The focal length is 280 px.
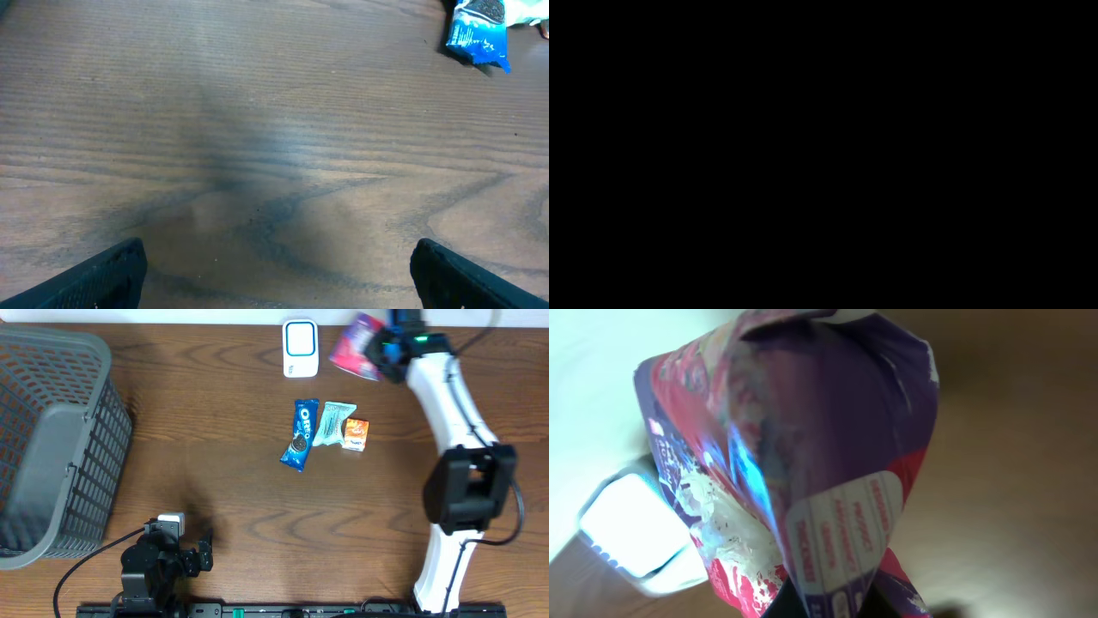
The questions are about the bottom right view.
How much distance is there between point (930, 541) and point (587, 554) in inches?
18.00

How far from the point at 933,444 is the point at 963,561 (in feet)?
0.294

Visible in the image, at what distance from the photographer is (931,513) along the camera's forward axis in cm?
21.2

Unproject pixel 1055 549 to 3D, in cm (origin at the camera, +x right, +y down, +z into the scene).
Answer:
(15.5, 5.8, 18.2)

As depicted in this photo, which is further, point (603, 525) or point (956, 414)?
point (603, 525)

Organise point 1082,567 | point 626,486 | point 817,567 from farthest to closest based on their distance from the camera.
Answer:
1. point 626,486
2. point 1082,567
3. point 817,567

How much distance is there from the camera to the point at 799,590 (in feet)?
0.206

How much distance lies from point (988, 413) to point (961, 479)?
0.165 ft

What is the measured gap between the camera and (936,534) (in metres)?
0.211

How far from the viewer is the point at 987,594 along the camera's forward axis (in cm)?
19.8

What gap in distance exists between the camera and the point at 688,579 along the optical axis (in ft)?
0.776

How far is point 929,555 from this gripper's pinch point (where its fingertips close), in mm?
149

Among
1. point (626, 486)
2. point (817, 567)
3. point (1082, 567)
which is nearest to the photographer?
point (817, 567)

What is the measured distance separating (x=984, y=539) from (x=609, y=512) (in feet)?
0.966

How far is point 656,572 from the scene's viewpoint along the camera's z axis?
0.235 meters

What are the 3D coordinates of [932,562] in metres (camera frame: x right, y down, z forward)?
(0.085, 0.077, 0.212)

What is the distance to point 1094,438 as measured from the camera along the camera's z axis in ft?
0.570

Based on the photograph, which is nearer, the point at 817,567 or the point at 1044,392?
the point at 817,567

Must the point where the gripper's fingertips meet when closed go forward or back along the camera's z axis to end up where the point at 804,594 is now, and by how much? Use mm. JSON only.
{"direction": "back", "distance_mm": 34}

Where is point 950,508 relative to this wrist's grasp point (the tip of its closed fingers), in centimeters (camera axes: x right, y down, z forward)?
(9.6, 0.0, 11.2)

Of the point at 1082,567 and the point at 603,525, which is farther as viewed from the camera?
the point at 603,525

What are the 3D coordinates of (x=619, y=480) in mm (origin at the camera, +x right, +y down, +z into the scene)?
(-163, 15, 224)

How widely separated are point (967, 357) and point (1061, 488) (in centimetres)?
10.9

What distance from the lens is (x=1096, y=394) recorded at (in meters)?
0.173

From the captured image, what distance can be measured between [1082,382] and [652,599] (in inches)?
18.21

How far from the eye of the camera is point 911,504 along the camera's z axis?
0.218 meters

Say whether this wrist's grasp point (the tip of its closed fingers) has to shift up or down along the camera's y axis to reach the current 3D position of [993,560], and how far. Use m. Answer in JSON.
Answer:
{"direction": "down", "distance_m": 0.035}
